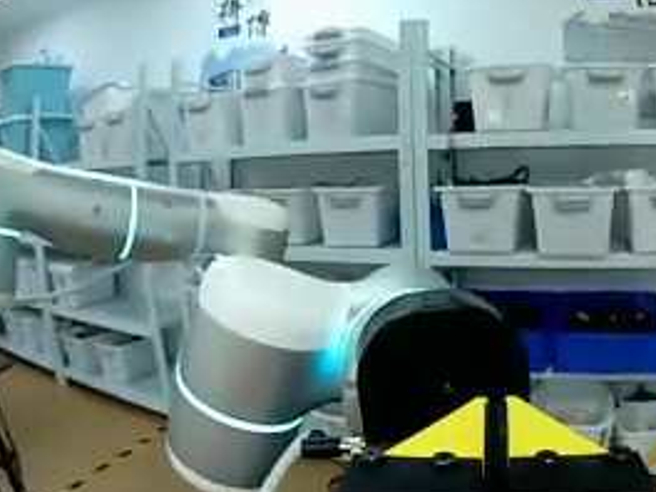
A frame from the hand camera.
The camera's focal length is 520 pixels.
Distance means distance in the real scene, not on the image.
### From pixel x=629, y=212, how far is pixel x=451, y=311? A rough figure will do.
Just about 1.6 meters.

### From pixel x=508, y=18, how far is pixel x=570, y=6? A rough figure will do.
Just about 0.3 meters.

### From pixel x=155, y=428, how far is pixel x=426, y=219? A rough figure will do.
Just about 1.9 meters.

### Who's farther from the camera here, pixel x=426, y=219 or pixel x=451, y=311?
That would be pixel x=426, y=219.

